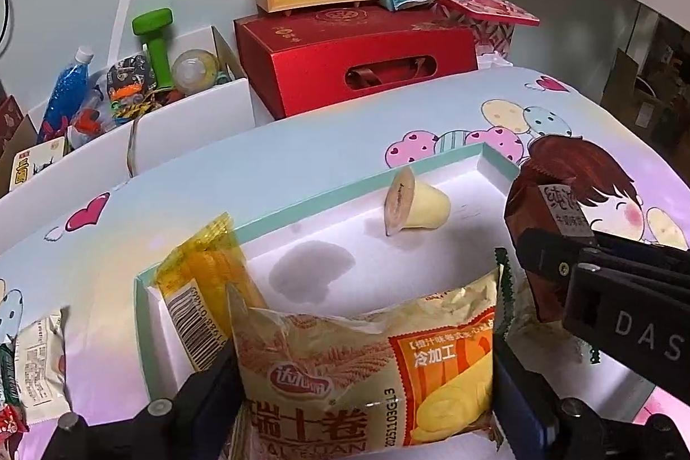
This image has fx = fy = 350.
1. Along the image's horizontal, which way should someone push the orange snack packet at (202, 283) to move it toward the yellow Swiss roll packet at (371, 367), right or left?
Right
2. With two side-by-side cameras at this spot, which would have the smaller pixel offset between views: the jelly cup or the yellow Swiss roll packet at (371, 367)?
The jelly cup
3. From this camera angle, which side of the jelly cup should you avoid searching to find the orange snack packet at (202, 283): right or left?
Right
4. Comparing closeness to the camera, which of these claims is accurate: the jelly cup is nearer or the yellow Swiss roll packet at (371, 367) is nearer?
The yellow Swiss roll packet is nearer
